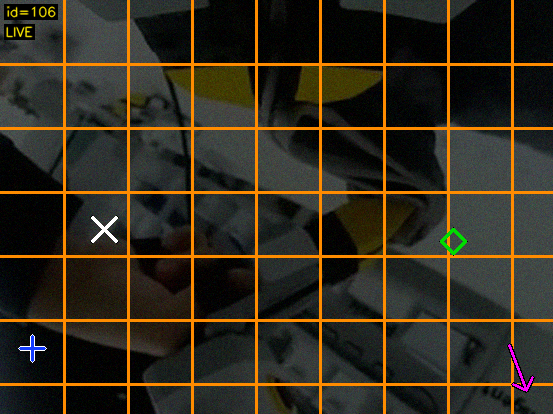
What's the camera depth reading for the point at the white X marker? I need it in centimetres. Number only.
434.1
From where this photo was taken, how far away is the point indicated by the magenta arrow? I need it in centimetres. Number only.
175.0
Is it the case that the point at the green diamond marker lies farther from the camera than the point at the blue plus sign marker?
no
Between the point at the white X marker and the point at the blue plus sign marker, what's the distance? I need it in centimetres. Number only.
192.3
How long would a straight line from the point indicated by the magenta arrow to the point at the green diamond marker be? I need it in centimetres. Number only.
203.0
